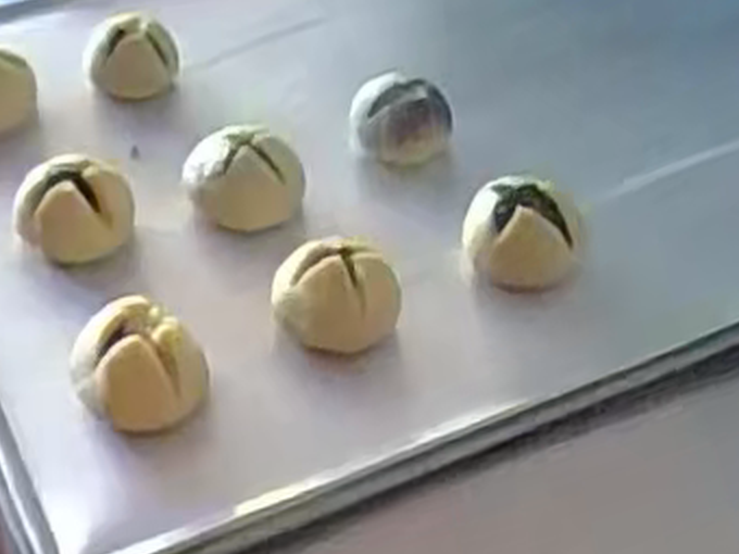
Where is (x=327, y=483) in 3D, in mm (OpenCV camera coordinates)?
(-14, 67, 409)

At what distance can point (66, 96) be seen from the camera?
0.563m

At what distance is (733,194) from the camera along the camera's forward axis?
541mm

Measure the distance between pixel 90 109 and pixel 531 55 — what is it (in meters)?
0.207

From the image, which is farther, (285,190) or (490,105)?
(490,105)

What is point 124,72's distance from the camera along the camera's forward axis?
0.564 m

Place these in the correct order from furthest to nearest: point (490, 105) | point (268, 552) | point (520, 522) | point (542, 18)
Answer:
point (542, 18) > point (490, 105) > point (520, 522) > point (268, 552)

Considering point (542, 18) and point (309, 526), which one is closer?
point (309, 526)

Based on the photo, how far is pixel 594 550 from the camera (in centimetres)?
45.1

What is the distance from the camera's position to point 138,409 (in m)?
0.414

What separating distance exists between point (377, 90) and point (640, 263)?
0.134 m

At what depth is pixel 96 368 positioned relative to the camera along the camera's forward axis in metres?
0.412

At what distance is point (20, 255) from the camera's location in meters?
0.480

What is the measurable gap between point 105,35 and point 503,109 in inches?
7.13

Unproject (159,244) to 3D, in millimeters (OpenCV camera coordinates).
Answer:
(-83, -13, 492)

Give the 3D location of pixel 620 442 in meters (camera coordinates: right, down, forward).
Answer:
(0.088, 0.058, 0.450)

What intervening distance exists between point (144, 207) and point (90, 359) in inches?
4.20

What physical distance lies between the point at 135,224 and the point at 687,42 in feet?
0.987

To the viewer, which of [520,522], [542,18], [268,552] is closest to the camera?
[268,552]

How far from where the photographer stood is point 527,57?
59.1 centimetres

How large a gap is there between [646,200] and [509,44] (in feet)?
0.360

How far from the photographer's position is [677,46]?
0.632 meters

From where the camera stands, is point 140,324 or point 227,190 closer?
point 140,324
